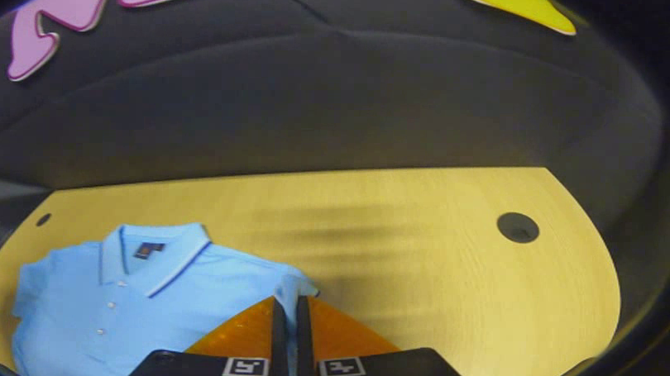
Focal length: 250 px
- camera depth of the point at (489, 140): 13 in
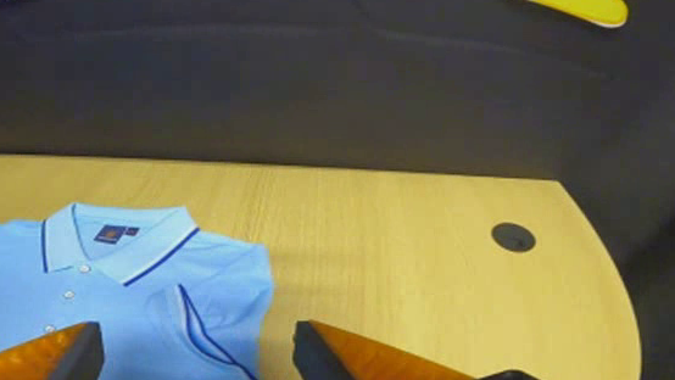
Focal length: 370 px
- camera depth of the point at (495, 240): 17 in
